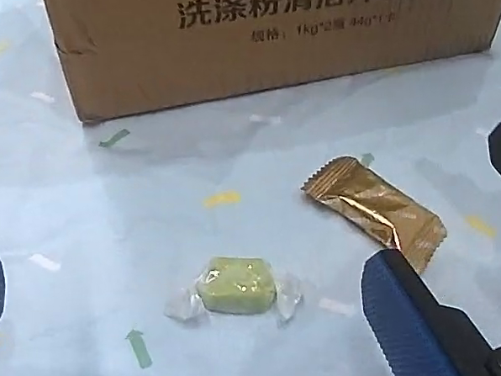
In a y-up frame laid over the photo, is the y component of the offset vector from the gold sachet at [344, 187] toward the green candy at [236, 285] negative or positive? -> Negative
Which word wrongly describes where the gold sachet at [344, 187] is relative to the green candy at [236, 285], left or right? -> Left
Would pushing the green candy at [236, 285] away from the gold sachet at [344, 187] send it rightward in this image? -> No
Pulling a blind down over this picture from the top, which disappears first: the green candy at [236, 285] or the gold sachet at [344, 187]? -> The gold sachet
